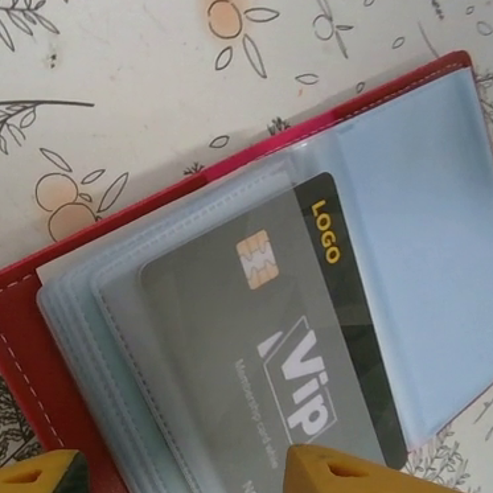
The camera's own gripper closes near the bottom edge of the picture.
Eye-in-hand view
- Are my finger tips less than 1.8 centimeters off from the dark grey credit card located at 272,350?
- no
